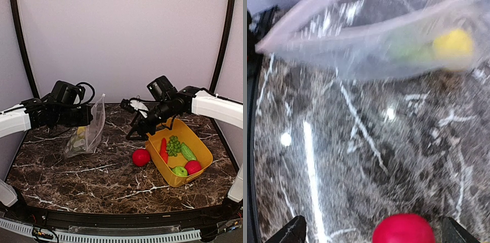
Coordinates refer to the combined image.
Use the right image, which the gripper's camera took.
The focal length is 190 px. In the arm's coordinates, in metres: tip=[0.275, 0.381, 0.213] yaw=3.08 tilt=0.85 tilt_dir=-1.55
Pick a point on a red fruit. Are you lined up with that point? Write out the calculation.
Red fruit: pixel (403, 239)
Where the gripper would land if lowered vertically: (385, 215)
Gap right in the image ≈ 0.023 m
Gap up in the image ≈ -0.026 m
Image right, in the arm's axes = (cos(yaw), sin(yaw)) = (cos(3.08), sin(3.08)) = (-0.998, 0.062)
Image up, in the arm's axes = (-sin(yaw), cos(yaw)) = (-0.062, -0.998)
Move = gap right × image right + gap up × image up = 0.023 × (-0.998, 0.062) + (-0.026) × (-0.062, -0.998) = (-0.021, 0.027) m
Goal = tip + move = (0.275, 0.381) + (-0.021, 0.027) = (0.254, 0.408) m
Distance to move = √((-0.021)² + 0.027²) = 0.034 m
Lined up (within 0.02 m)? 0.034 ≥ 0.02, so no
